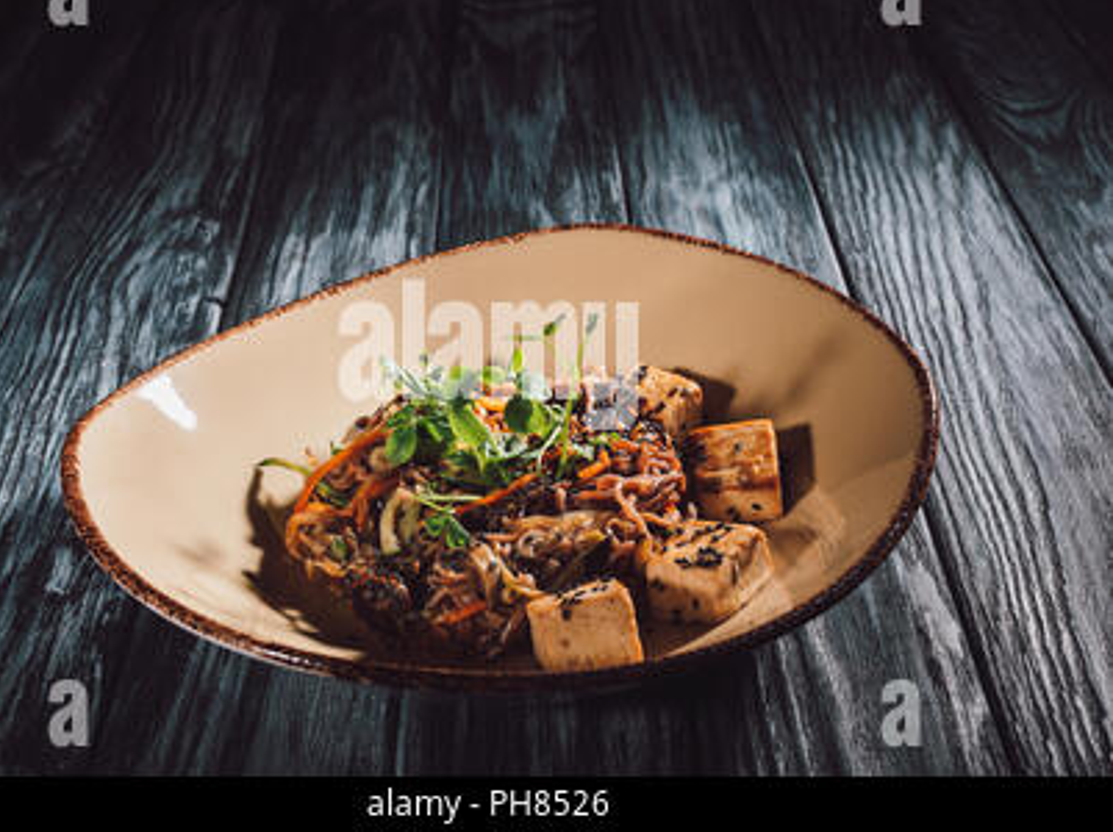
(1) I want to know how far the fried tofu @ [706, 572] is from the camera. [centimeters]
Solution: Approximately 47.9 cm.
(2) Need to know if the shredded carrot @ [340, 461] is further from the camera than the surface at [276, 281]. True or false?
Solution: False.
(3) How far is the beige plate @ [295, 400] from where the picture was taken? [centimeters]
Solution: Approximately 56.6 cm.
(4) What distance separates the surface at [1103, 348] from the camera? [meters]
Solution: Approximately 0.637 m.
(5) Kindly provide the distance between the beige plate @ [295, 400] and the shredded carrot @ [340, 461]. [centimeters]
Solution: Approximately 4.4 cm.
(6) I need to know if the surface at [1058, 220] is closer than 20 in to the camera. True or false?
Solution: False.
